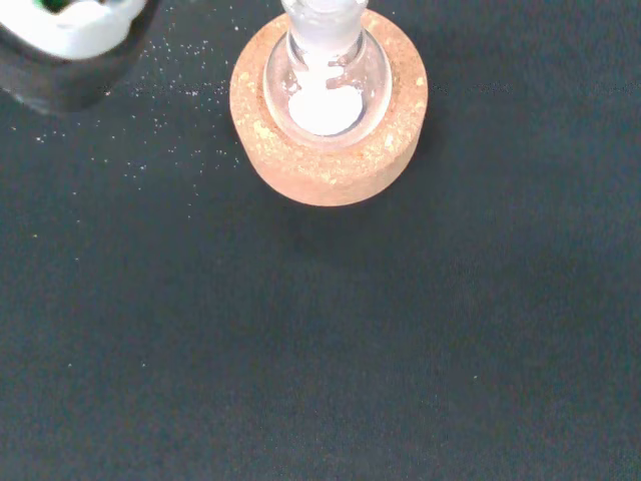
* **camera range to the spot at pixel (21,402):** 248 millimeters
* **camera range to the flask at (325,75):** 219 millimeters
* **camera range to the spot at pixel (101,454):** 241 millimeters
